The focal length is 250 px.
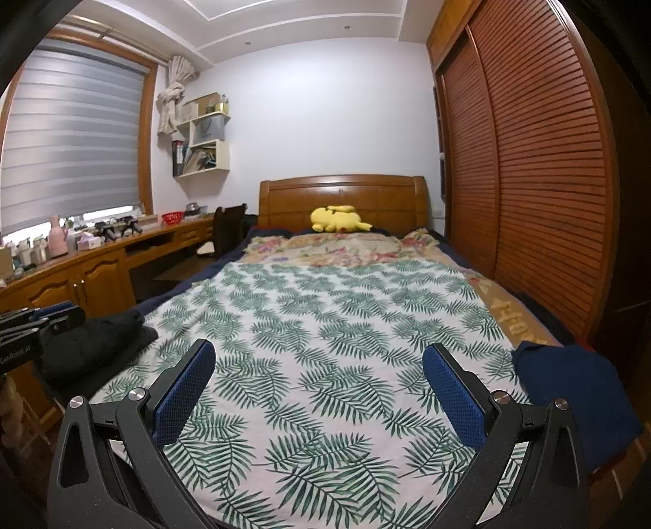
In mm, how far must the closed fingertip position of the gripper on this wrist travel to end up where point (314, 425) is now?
327

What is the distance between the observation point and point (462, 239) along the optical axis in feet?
4.70

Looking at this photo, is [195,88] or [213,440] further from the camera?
[195,88]

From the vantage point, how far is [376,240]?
1.67m

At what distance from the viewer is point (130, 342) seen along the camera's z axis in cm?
48.8

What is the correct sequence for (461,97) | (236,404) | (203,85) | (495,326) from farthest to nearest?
(203,85)
(461,97)
(495,326)
(236,404)

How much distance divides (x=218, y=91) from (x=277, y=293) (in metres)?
2.35

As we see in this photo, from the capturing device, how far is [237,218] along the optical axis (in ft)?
5.76

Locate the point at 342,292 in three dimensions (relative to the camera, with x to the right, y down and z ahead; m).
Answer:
(0.095, 0.087, 0.941)

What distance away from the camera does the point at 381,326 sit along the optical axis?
681 mm

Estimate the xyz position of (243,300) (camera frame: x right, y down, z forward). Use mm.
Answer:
(-275, 115, 898)

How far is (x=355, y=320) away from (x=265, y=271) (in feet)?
2.08

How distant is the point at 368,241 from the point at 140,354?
1471mm

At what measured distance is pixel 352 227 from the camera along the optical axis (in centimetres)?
186.3

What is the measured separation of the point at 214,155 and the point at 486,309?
2.32 m

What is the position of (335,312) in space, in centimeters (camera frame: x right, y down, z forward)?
(5.8, 13.6, 78.8)

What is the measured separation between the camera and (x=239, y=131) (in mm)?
2074

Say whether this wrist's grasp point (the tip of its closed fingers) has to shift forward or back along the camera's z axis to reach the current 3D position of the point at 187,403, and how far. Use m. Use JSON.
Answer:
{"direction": "back", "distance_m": 0.048}

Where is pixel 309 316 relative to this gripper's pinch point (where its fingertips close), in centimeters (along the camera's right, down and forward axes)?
(-2.8, 10.9, 64.2)

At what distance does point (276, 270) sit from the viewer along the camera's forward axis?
1.26m

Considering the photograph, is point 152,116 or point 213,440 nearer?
point 213,440

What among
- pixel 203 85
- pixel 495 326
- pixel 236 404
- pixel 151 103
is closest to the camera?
pixel 236 404

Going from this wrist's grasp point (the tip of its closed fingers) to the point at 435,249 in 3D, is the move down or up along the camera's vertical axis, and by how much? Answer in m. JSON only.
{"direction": "up", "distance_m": 0.166}

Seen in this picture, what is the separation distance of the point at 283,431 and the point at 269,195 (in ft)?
6.76

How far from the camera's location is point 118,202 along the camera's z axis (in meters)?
1.48

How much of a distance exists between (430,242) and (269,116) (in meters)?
1.80

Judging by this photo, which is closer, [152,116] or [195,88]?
[152,116]
